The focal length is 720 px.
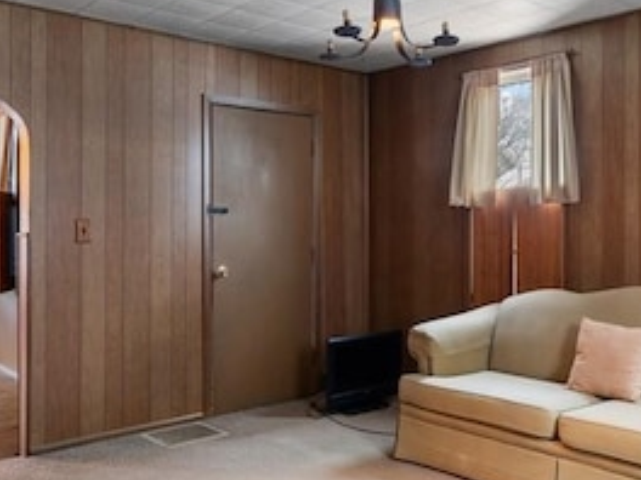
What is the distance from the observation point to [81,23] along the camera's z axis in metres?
4.62

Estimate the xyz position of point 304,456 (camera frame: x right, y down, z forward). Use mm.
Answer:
(-74, 1266, 4301)

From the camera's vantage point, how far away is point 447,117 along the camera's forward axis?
17.8 feet

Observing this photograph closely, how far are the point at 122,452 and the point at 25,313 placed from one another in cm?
101

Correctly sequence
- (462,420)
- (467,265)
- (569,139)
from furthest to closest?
(467,265)
(569,139)
(462,420)

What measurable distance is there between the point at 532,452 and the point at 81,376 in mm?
2797

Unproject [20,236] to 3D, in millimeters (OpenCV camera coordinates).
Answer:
(-1781, -32, 4508)

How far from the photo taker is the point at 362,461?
13.7ft

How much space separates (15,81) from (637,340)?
3.80 m

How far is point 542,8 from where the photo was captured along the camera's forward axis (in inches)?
164

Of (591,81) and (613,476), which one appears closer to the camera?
(613,476)

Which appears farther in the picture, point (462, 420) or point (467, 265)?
point (467, 265)

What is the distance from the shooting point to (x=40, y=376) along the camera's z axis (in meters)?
4.51

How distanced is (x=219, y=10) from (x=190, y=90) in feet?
2.67

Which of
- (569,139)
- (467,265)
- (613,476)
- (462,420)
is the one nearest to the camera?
(613,476)

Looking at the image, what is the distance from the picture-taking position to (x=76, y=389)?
4.65 metres

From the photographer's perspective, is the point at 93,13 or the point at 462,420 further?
the point at 93,13

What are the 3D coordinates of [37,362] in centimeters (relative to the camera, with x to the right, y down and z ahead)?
(-166, 72, 450)

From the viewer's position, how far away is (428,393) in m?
3.99

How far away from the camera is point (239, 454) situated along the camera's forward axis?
4378 millimetres

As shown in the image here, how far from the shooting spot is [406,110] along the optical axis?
575 centimetres

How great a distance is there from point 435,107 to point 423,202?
75 cm

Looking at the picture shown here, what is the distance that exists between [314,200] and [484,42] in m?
1.81
